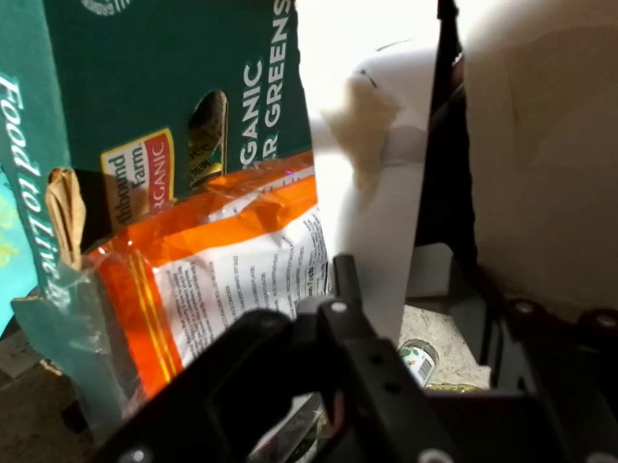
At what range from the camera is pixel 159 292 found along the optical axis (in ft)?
0.912

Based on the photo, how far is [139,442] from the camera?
0.267 ft

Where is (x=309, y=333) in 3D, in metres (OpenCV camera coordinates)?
(0.000, 0.027, 0.123)

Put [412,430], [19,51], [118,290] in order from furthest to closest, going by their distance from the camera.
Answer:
[118,290]
[19,51]
[412,430]

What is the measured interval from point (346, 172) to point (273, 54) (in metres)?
0.223

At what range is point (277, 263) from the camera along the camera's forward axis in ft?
1.068

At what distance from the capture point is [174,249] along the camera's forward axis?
27.6 centimetres

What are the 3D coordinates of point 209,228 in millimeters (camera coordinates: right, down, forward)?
(-61, -2, 290)

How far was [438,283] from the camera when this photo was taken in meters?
0.166

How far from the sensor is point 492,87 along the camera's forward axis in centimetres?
13.3

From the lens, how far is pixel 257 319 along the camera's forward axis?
11.8cm

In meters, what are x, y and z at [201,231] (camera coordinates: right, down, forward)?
(-0.065, 0.000, 0.286)

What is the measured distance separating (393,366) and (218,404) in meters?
0.035

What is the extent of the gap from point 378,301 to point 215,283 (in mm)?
159

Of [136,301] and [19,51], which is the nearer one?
[19,51]

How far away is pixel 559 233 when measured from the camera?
0.140 metres

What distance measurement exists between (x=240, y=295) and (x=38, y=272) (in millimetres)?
134

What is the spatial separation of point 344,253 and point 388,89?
5.7 centimetres

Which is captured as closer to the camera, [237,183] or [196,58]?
[196,58]

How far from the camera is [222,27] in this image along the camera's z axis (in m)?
0.290

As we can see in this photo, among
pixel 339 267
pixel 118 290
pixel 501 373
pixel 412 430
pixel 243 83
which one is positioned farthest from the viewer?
pixel 243 83
